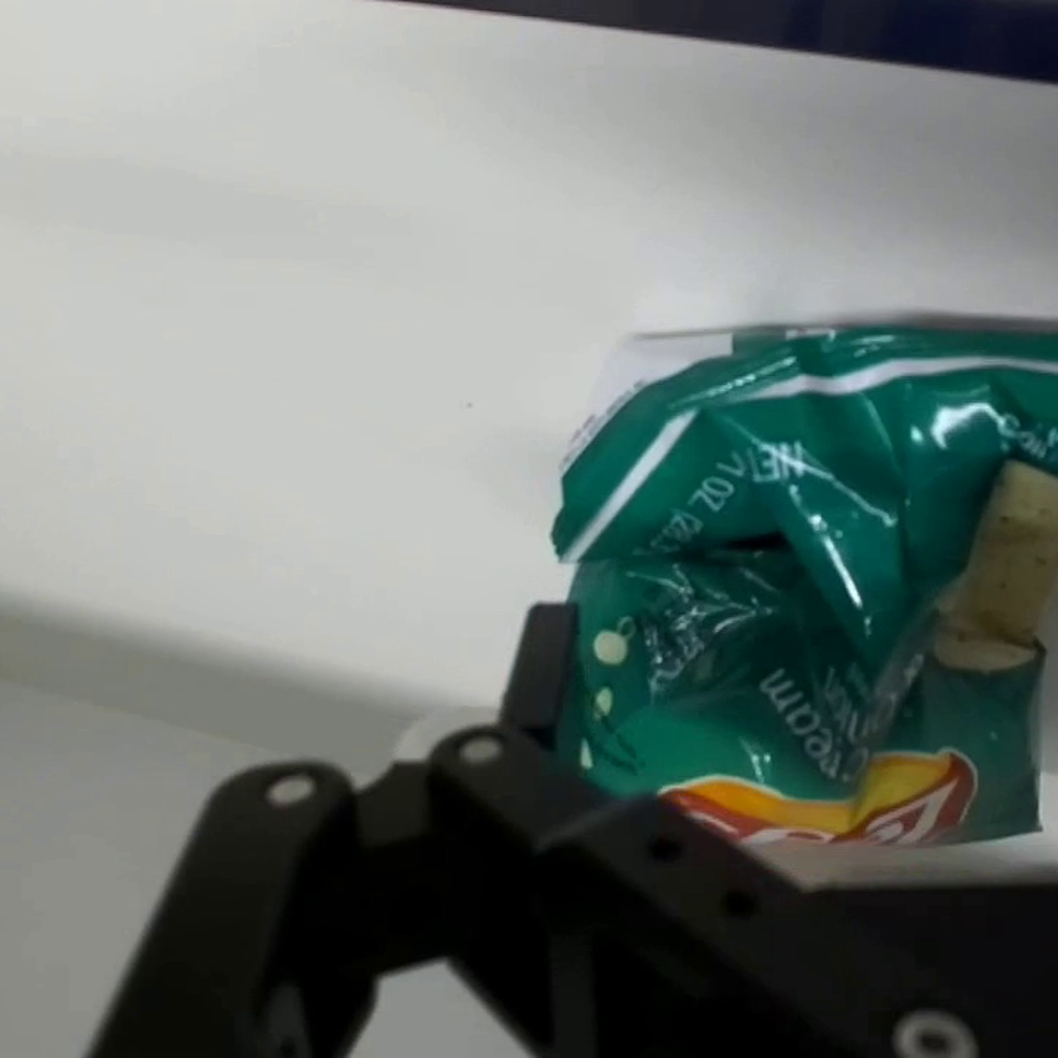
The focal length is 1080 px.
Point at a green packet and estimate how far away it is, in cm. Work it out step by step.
Location: (791, 460)
Edges: (890, 842), (895, 326)
Size in pixels = sqrt((895 - 890)^2 + (842 - 326)^2) = 516 px
Actual size ≈ 9.1 cm
Distance from the camera = focal length * actual size / size in pixels = 1080 * 9.1 / 516 = 19.0 cm
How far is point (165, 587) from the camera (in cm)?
32.5
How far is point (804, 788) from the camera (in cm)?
17.9
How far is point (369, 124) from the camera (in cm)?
17.9
